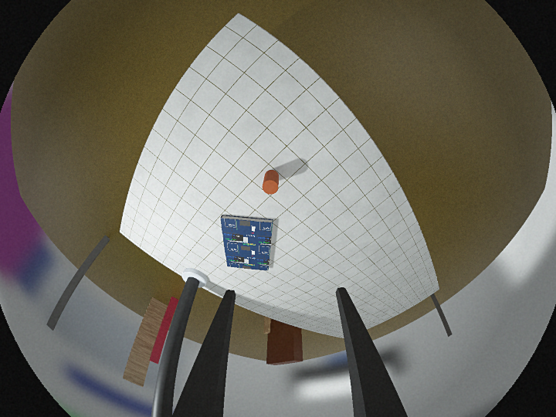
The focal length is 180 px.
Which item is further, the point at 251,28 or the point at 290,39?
the point at 290,39

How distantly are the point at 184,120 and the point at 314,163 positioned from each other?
0.877 ft

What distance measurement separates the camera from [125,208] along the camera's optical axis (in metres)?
0.406

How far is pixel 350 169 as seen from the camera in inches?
13.49

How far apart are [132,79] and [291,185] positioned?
1175 mm

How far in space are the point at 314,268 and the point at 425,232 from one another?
1396 millimetres

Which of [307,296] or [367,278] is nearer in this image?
[367,278]

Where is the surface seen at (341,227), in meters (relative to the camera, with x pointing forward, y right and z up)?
(0.424, 0.154, -0.046)

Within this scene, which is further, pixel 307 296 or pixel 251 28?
pixel 307 296

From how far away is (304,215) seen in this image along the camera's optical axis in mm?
405

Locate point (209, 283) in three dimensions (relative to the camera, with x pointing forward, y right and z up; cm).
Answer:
(57.1, -23.8, -26.0)

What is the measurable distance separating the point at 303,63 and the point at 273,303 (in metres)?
0.730

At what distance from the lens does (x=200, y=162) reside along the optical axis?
1.113ft

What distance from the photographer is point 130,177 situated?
0.998 m

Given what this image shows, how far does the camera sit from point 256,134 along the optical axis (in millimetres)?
310

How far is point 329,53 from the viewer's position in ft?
2.076

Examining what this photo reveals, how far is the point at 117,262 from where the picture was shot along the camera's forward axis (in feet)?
5.265
